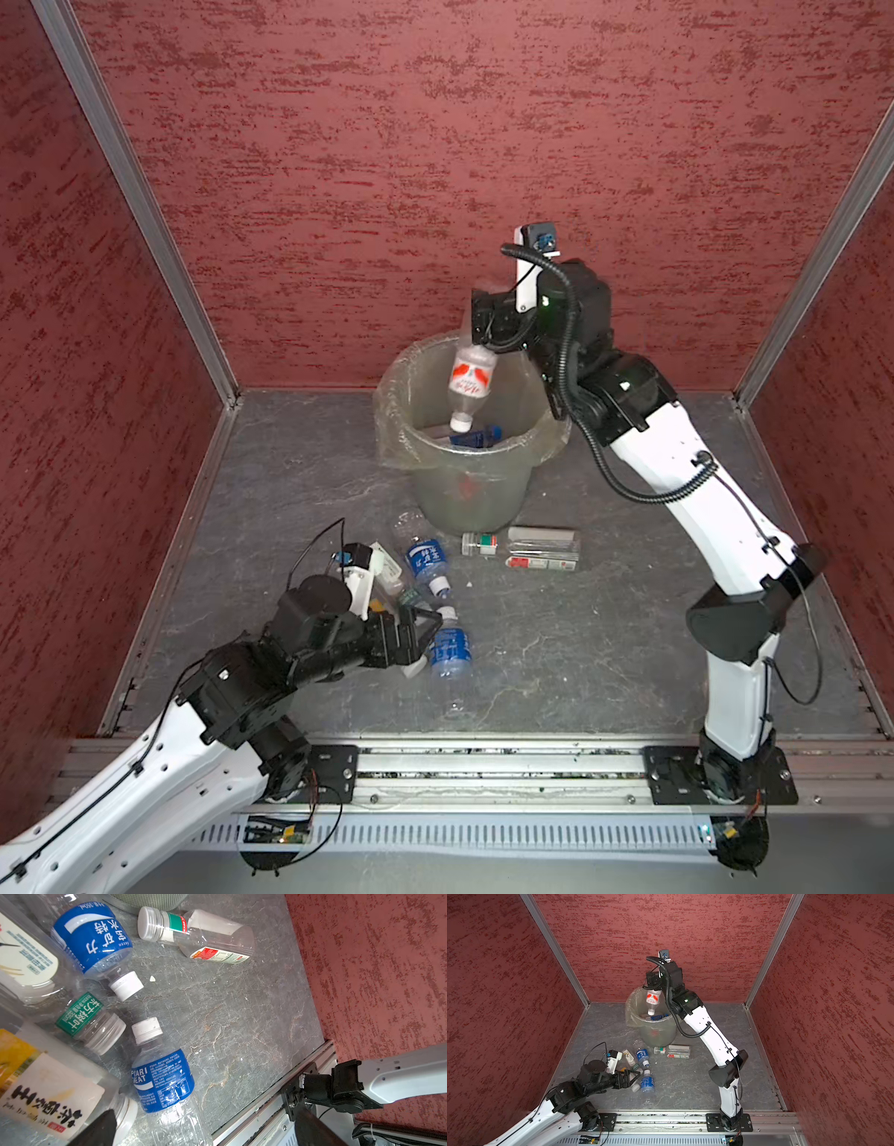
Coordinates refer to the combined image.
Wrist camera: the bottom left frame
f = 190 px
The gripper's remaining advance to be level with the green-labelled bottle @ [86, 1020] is nine centimetres.
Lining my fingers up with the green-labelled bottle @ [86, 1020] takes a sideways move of eleven centimetres left.
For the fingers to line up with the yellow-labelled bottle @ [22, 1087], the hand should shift thirteen centimetres left.
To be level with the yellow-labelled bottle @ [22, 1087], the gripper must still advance three centimetres.
